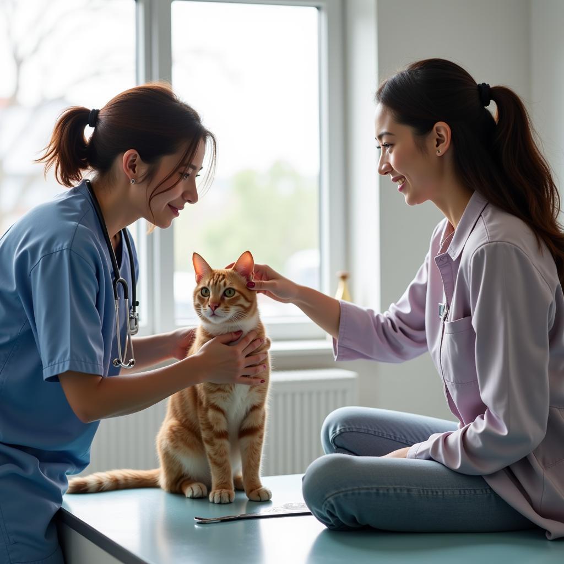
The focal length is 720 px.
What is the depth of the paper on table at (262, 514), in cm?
168.8
